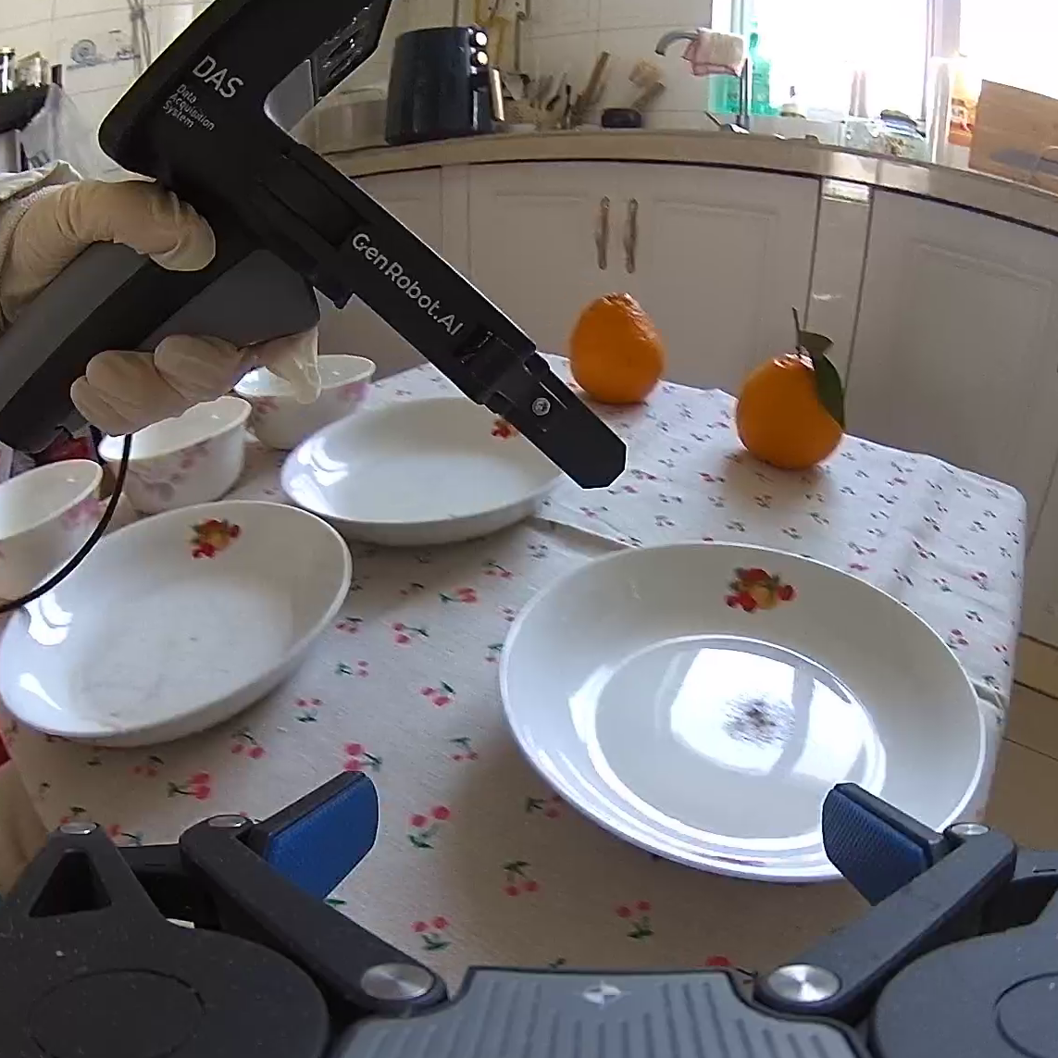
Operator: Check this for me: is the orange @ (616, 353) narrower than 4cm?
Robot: no
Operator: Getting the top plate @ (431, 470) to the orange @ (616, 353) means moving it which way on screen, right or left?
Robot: right
